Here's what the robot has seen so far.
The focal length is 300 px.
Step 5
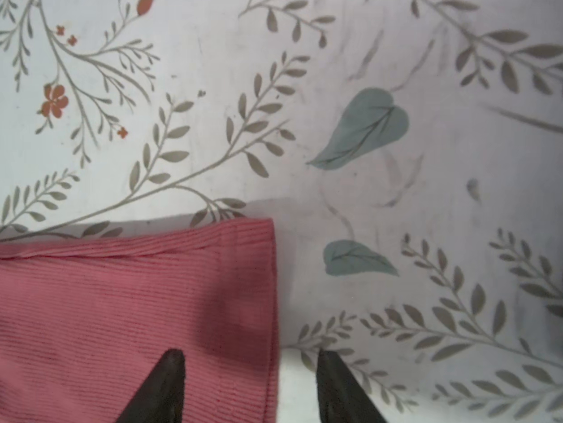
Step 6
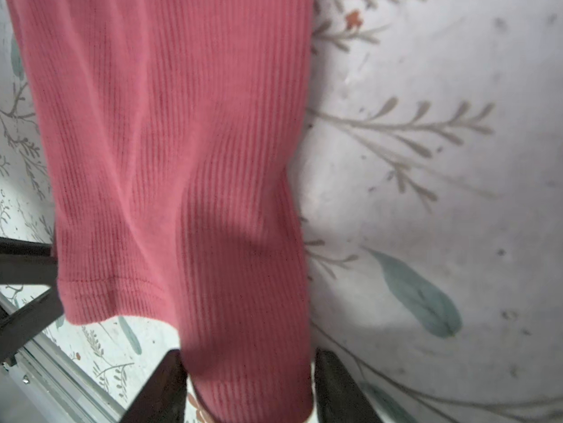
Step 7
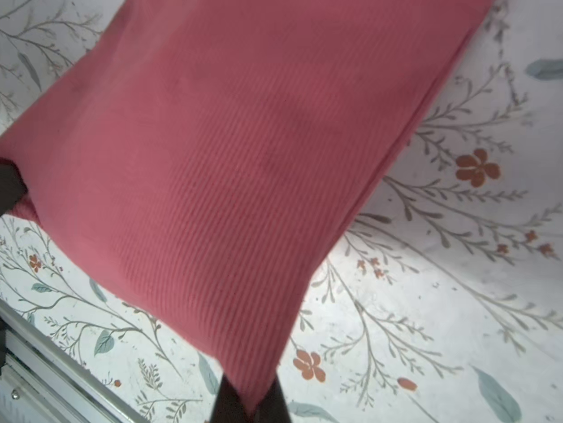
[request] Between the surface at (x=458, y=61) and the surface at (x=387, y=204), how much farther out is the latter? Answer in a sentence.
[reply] It's 21 millimeters farther away.
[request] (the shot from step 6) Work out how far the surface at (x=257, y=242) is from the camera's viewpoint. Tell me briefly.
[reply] Maybe 84 millimeters.
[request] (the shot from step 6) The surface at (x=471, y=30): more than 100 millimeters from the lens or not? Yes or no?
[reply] No
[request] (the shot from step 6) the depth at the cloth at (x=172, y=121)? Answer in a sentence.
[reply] That's 86 millimeters.
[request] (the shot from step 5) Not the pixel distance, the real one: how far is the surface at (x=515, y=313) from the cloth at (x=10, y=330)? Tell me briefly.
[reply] Just about 182 millimeters.
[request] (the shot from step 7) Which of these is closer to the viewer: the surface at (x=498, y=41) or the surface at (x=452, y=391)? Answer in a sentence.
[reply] The nearer one is the surface at (x=498, y=41).
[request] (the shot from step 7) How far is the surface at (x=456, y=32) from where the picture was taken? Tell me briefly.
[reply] Depth: 117 millimeters.
